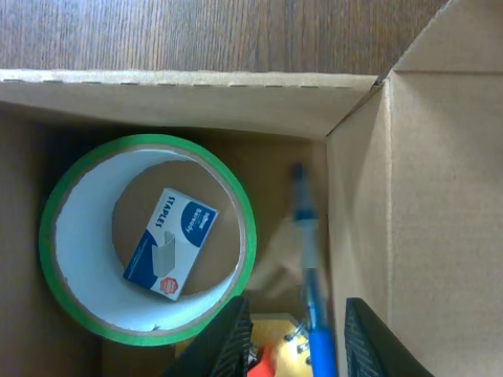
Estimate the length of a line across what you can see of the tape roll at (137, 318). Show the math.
Actual size ≈ 8.8 cm
Edges: (68, 312), (223, 165)
Size in the image = sqrt((223 - 68)^2 + (312 - 165)^2) = 214 px
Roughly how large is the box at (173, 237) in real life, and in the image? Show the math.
Actual size ≈ 5.1 cm
Edges: (149, 288), (192, 198)
Size in the image = sqrt((192 - 149)^2 + (288 - 198)^2) = 100 px
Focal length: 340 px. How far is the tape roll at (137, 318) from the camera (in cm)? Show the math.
Distance from the camera = focal length * actual size / size in the image = 340 * 8.8 / 214 = 14.0 cm
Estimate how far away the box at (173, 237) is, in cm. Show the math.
Distance from the camera = focal length * actual size / size in the image = 340 * 5.1 / 100 = 17.3 cm
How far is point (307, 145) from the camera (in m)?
0.195
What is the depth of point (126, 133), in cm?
16.5
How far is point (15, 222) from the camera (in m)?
0.128
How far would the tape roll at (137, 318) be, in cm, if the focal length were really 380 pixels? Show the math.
Distance from the camera = focal length * actual size / size in the image = 380 * 8.8 / 214 = 15.6 cm
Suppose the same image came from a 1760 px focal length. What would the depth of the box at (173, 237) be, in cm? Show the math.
Distance from the camera = focal length * actual size / size in the image = 1760 * 5.1 / 100 = 89.8 cm
